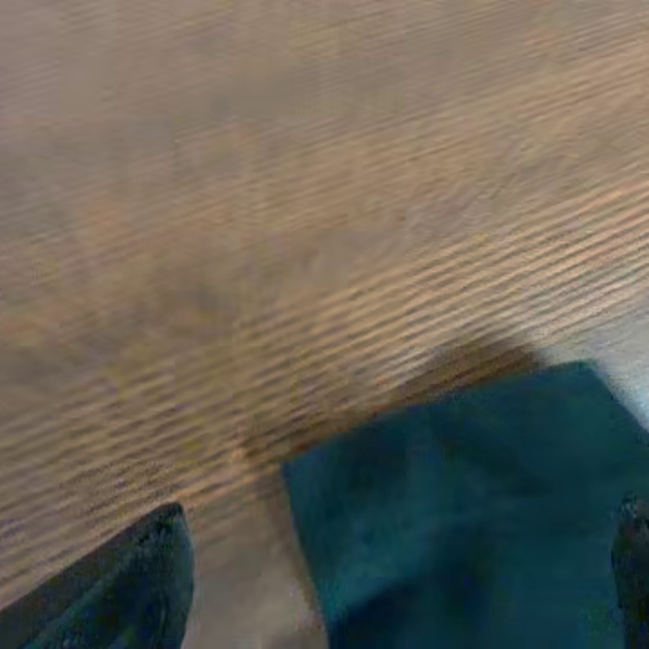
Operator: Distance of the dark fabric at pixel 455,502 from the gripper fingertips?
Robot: Approx. 31 millimeters.
